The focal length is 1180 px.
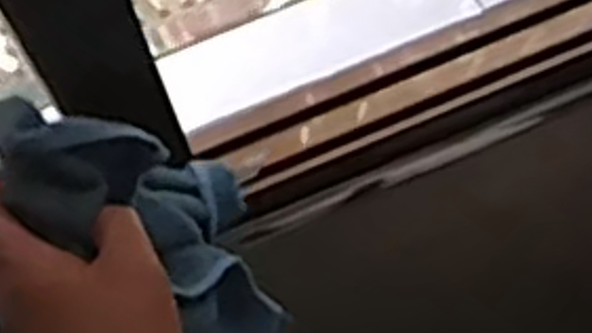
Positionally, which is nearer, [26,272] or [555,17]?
[26,272]

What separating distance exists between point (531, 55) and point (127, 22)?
37.9 cm

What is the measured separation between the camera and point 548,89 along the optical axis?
824 millimetres

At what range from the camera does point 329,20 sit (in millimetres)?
831

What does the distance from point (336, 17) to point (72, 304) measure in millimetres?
433

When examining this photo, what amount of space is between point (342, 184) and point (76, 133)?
0.379m

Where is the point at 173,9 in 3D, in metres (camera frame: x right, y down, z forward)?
(-0.085, -0.109, 0.819)

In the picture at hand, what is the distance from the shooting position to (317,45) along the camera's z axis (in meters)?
0.831

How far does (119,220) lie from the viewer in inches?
18.74

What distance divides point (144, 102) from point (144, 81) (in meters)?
0.013

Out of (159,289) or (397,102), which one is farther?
(397,102)

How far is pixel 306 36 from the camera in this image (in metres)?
0.830

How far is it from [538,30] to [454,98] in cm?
7.4

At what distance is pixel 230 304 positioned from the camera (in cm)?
57.2

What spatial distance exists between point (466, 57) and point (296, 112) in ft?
0.413

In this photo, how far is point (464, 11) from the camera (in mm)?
818

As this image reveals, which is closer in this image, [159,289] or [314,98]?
[159,289]

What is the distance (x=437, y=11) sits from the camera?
822 millimetres

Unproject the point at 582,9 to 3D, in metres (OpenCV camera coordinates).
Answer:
(0.194, -0.106, 0.796)

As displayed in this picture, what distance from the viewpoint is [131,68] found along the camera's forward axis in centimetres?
54.1

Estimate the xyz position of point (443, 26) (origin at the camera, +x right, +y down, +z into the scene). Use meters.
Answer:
(0.103, -0.098, 0.821)
